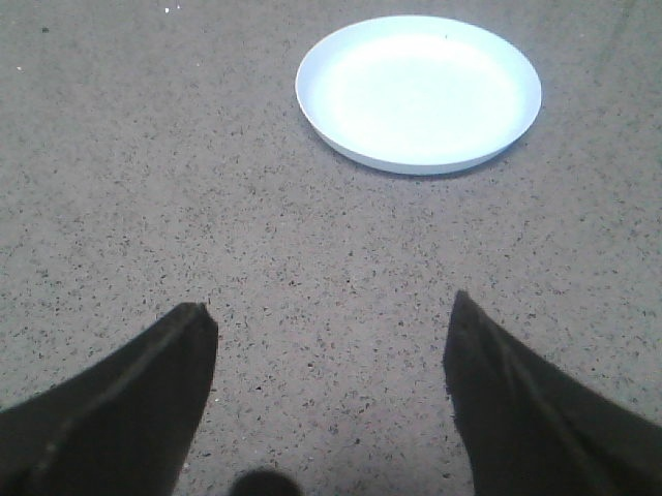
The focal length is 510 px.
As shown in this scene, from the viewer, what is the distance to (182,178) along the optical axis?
0.358m

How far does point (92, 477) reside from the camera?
70mm

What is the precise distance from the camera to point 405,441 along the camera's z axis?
24.3 cm

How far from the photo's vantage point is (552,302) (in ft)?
0.943

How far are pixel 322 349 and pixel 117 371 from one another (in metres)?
0.199

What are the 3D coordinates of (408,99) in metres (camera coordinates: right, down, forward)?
(0.061, -0.100, 0.405)

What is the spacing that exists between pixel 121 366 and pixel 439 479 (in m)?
0.195

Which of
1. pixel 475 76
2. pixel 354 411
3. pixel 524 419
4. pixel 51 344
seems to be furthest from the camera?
pixel 475 76

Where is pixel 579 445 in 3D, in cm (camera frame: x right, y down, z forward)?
(3.3, 3.0, 6.8)

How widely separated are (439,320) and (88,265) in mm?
214

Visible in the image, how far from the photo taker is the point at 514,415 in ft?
0.276

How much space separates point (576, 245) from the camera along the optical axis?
311mm

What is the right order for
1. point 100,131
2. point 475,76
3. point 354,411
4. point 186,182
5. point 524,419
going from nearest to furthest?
point 524,419
point 354,411
point 186,182
point 100,131
point 475,76

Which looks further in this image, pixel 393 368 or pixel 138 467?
pixel 393 368

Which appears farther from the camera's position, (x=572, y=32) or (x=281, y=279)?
(x=572, y=32)

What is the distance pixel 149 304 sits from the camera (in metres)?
0.295

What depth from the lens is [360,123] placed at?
1.274 feet

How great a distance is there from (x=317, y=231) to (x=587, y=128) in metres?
0.218

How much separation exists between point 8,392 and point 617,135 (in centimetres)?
41.8

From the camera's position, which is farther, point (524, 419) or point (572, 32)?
point (572, 32)

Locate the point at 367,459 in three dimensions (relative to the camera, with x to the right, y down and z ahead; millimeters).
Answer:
(17, 110, 239)

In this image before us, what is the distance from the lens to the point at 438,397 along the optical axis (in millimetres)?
256

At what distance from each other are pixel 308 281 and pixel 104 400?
0.228 meters
